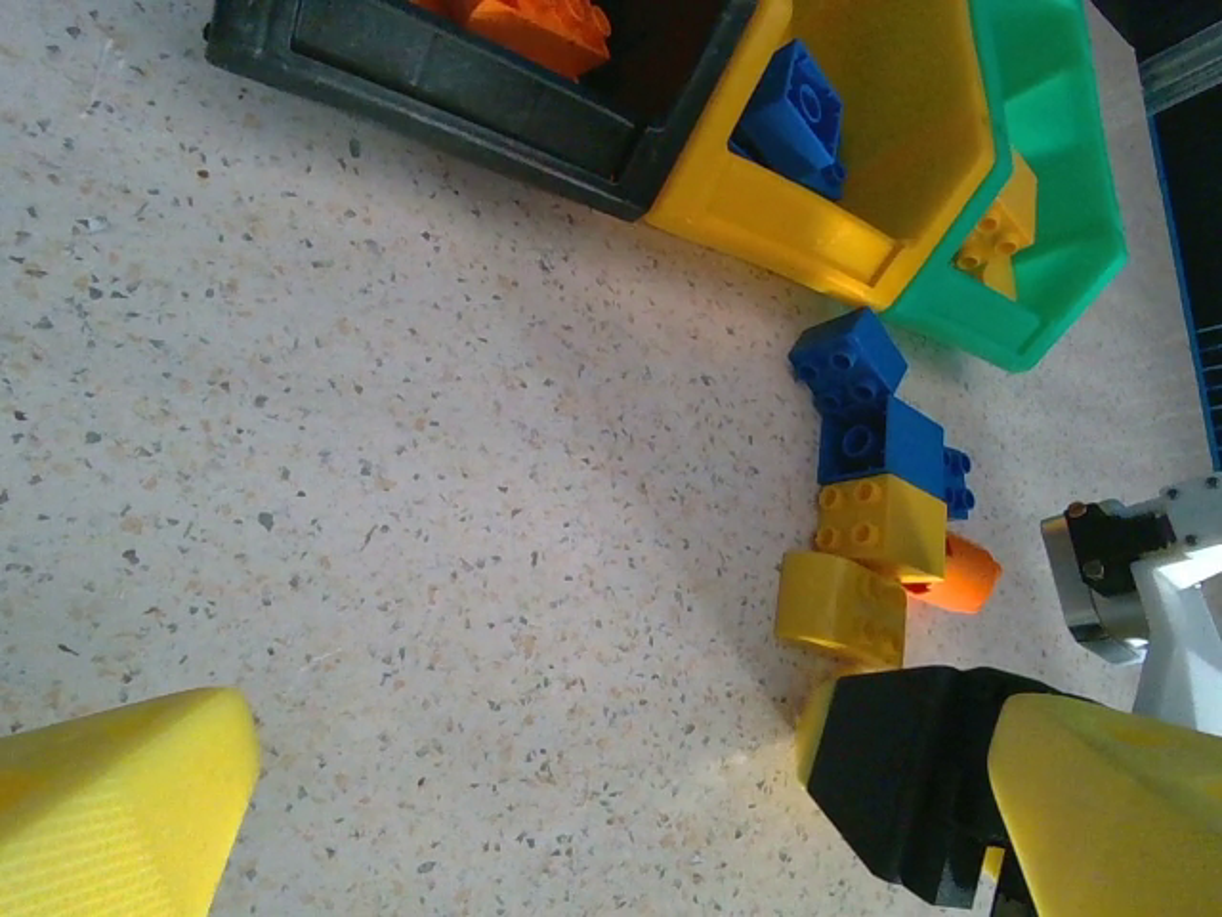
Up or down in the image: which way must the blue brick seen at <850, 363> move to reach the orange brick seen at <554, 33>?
up
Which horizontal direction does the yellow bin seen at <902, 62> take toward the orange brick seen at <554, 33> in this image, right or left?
left
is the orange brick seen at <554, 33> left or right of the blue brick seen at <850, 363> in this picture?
left
